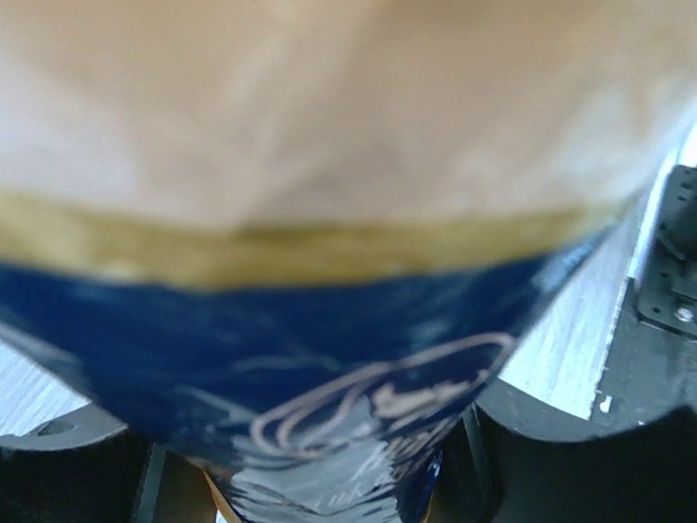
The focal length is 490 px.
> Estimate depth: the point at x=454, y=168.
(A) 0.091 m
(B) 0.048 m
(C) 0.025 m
(B) 0.048 m
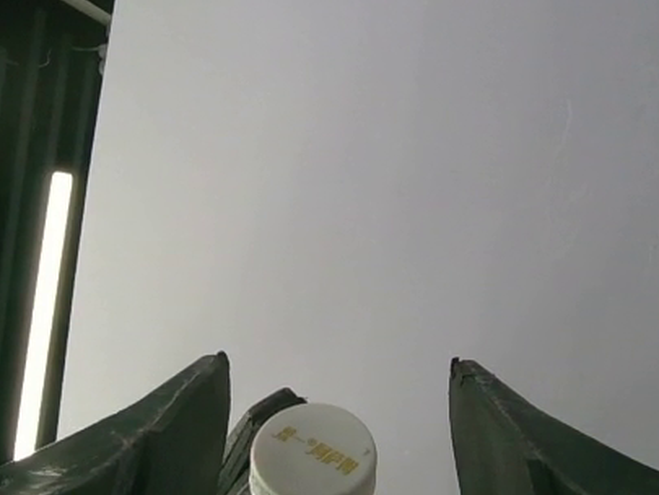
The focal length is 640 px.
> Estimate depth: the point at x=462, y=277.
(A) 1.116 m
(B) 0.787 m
(B) 0.787 m
